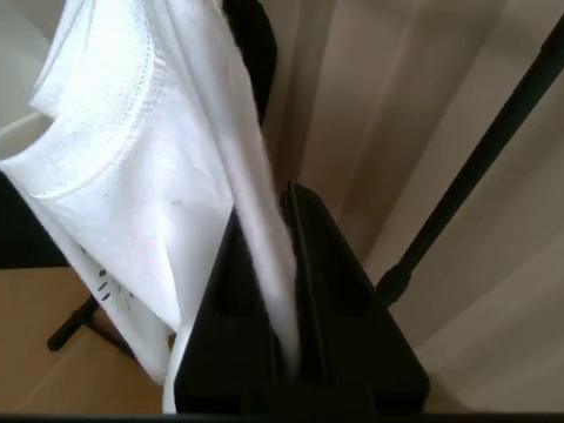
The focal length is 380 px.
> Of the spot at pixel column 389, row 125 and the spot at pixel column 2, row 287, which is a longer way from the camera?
The spot at pixel column 2, row 287
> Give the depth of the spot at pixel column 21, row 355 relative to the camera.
41.4 inches
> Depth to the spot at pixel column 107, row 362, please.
43.1 inches
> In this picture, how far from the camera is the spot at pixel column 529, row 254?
28.8 inches
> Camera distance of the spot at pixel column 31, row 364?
41.0 inches
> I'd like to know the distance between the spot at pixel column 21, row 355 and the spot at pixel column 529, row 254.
52.0 inches
